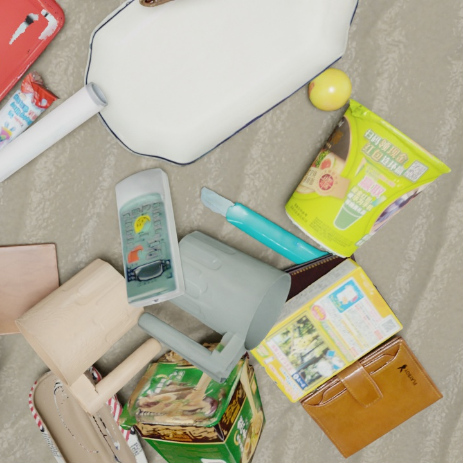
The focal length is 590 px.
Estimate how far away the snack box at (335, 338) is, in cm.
61.0
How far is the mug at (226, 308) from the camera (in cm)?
57.2
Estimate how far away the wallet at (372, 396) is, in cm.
65.0
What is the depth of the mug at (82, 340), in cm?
59.5
